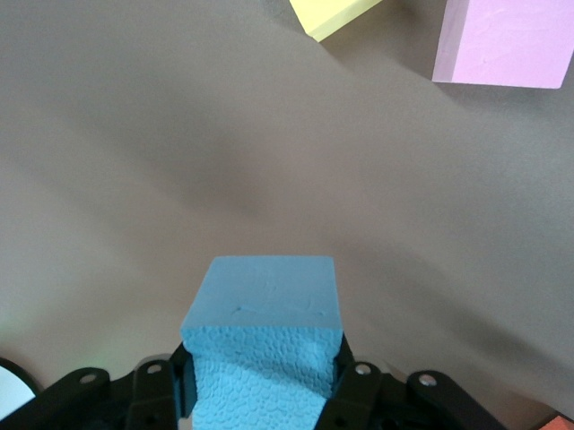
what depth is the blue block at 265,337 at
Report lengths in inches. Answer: 4.8 in
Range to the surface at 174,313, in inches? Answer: 15.6 in
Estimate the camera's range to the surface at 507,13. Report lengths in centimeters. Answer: 18.8 cm
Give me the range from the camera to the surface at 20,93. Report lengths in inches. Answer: 12.8 in
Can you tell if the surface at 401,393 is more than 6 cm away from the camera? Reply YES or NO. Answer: YES
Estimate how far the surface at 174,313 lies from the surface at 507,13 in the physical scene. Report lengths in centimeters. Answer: 39.3 cm
